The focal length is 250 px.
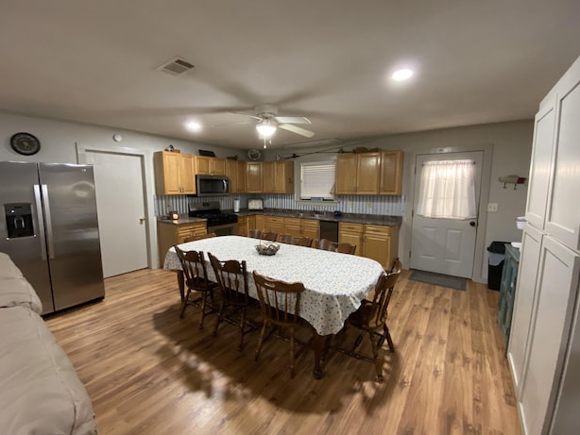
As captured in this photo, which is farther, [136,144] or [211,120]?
[136,144]

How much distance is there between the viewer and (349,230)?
457 cm

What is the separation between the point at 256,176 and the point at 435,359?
4.73 meters

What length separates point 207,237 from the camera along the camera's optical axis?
144 inches

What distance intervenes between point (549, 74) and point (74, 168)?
467 cm

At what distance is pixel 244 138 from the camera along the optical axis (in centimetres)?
466

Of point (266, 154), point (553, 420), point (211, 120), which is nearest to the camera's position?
point (553, 420)

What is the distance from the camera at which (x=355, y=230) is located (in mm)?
4514

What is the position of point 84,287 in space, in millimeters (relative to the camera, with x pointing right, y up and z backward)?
(-2543, -863, -3111)

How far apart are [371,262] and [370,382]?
99cm

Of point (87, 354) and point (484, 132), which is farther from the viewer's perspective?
point (484, 132)

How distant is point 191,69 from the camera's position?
6.24 feet

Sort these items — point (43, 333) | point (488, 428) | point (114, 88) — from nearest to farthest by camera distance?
point (43, 333) < point (488, 428) < point (114, 88)

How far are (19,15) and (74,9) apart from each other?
320mm

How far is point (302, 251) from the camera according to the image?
9.55 ft

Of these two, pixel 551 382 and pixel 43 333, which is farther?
pixel 551 382

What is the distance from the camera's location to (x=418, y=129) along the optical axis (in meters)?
4.00

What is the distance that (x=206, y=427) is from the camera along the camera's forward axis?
1.60 m

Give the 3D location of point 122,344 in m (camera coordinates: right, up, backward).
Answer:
(-1.59, -1.21, -2.40)

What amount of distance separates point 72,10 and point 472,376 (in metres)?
3.55

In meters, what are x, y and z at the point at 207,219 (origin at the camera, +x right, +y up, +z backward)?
(-1.55, -0.03, -4.74)

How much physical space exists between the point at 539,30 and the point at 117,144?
15.8ft

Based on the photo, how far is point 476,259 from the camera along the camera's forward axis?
3.98 metres
